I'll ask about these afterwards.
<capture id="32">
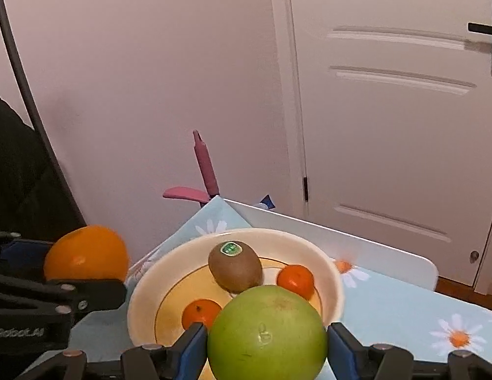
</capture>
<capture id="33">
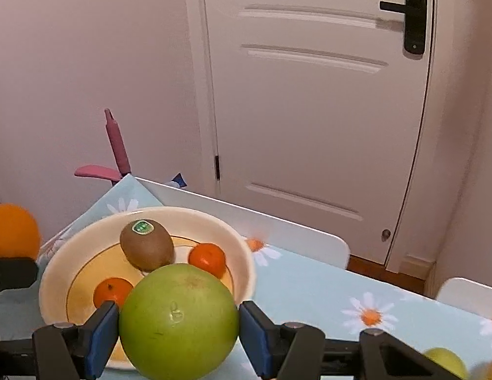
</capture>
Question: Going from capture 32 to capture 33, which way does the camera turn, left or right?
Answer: Right

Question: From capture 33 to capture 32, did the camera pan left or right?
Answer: Left

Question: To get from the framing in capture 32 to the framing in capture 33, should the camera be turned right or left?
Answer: Right

